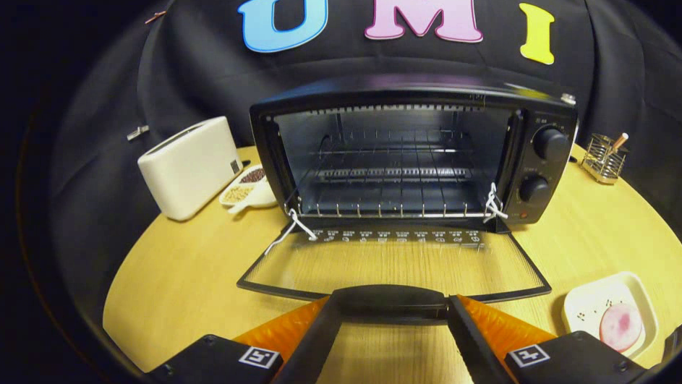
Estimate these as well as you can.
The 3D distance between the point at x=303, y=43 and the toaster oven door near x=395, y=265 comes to 719 millimeters.
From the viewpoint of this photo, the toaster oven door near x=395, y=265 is 250 millimeters away.
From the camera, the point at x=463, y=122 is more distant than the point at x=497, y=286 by 179 millimeters.
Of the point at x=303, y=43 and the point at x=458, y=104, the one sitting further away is the point at x=303, y=43.
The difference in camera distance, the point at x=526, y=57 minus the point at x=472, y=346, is 401 millimeters.
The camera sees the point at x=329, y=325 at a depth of 117 millimeters.
